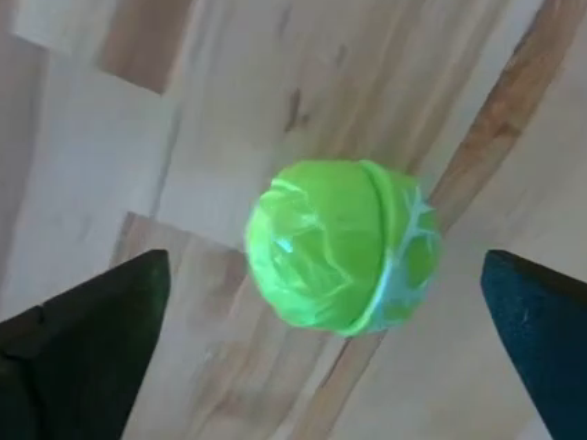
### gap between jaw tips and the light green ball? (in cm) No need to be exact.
1 cm.

